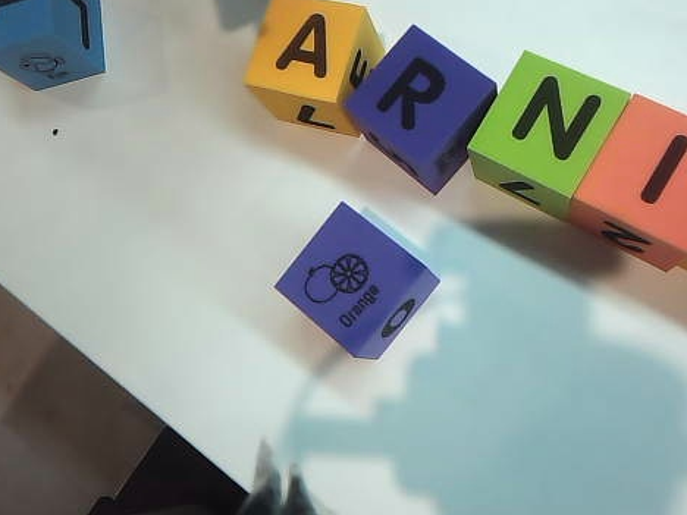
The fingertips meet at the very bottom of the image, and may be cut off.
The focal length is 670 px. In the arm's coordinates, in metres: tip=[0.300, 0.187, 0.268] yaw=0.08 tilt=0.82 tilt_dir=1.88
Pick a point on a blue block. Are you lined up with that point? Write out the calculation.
Blue block: pixel (37, 18)
Where the gripper would land if it went straight down: (453, 429)
Gap right in the picture: about -0.223 m
Gap up in the picture: about 0.221 m
Picture right, in the arm's axes = (cos(yaw), sin(yaw)) = (cos(0.08), sin(0.08)) = (0.997, 0.080)
Picture up, in the arm's axes = (-sin(yaw), cos(yaw)) = (-0.080, 0.997)
Move = gap right * picture right + gap up * picture up = -0.223 * (0.997, 0.080) + 0.221 * (-0.080, 0.997) = (-0.240, 0.202) m
Goal = tip + move = (0.300, 0.187) + (-0.240, 0.202) = (0.060, 0.389) m
Length of the move = sqrt((-0.240)^2 + 0.202^2) = 0.314 m
Lined up (within 0.02 m)? 0.314 >= 0.02, so no
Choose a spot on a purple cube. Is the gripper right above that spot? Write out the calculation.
Purple cube: pixel (360, 286)
Where the gripper would land if it went straight down: (453, 429)
Gap right in the picture: about -0.036 m
Gap up in the picture: about 0.064 m
Picture right, in the arm's axes = (cos(yaw), sin(yaw)) = (cos(0.08), sin(0.08)) = (0.997, 0.080)
Picture up, in the arm's axes = (-sin(yaw), cos(yaw)) = (-0.080, 0.997)
Move = gap right * picture right + gap up * picture up = -0.036 * (0.997, 0.080) + 0.064 * (-0.080, 0.997) = (-0.041, 0.061) m
Goal = tip + move = (0.300, 0.187) + (-0.041, 0.061) = (0.259, 0.248) m
Length of the move = sqrt((-0.041)^2 + 0.061^2) = 0.073 m
Lined up (within 0.02 m)? 0.073 >= 0.02, so no
